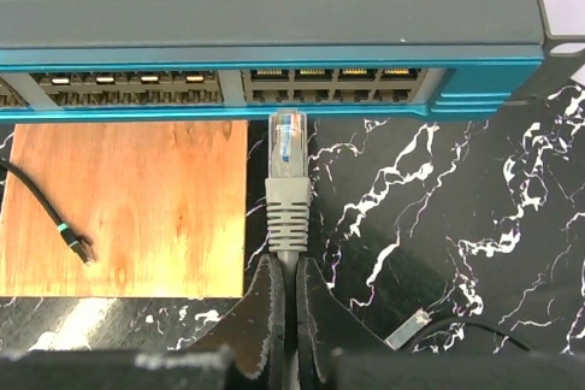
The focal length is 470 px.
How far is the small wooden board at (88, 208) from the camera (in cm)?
42.9
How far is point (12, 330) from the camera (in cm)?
41.2
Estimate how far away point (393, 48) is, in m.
0.135
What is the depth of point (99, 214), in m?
0.430
